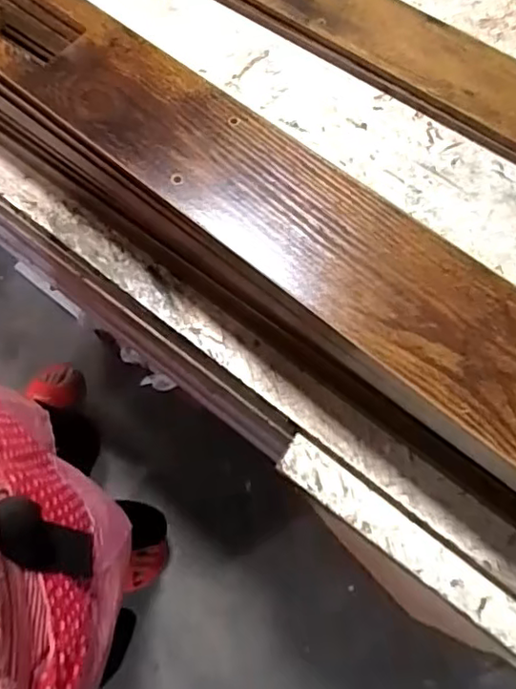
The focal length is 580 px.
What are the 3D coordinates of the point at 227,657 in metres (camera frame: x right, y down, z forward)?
(-0.064, 0.528, 1.300)

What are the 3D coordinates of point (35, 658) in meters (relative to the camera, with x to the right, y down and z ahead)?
(-0.142, 0.181, 0.436)

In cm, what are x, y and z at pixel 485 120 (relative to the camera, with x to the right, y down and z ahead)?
(19.9, -20.2, 48.5)

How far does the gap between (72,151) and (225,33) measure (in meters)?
0.240

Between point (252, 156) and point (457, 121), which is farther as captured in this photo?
point (457, 121)

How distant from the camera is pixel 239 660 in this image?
129.4 cm

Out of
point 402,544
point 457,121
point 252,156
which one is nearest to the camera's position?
point 252,156

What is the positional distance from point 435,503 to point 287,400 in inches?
4.50

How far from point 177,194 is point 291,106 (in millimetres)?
220

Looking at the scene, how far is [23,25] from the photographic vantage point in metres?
0.406

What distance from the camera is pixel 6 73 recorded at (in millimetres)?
352

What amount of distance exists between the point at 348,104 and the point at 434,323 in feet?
0.874

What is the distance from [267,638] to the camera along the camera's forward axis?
1279 mm

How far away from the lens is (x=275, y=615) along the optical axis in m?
1.273

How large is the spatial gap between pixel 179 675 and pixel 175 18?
1206 millimetres

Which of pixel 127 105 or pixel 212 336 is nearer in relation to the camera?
pixel 127 105

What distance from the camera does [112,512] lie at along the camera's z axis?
0.664 m

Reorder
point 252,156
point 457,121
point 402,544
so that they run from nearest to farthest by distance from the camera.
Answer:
point 252,156 → point 402,544 → point 457,121

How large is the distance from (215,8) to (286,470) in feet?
1.384

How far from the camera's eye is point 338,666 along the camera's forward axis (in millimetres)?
1237

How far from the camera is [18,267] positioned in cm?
139.7

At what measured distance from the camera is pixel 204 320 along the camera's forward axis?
0.449 meters

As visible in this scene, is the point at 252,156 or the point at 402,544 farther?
the point at 402,544
